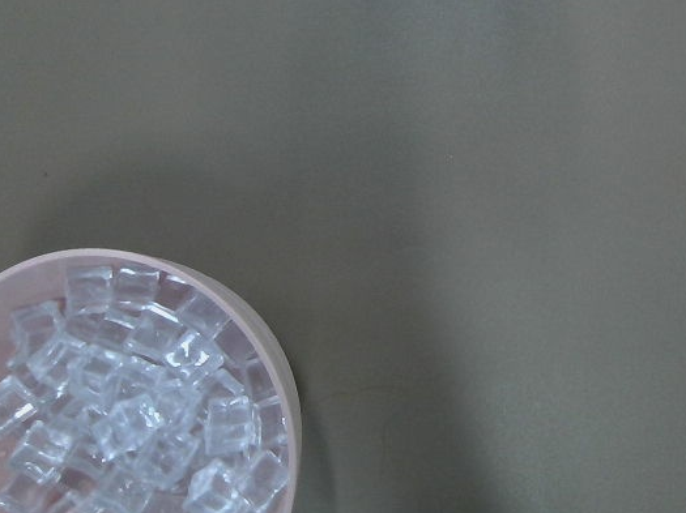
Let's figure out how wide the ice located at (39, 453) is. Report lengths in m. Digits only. 0.026
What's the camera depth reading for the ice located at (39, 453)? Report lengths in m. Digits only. 0.335
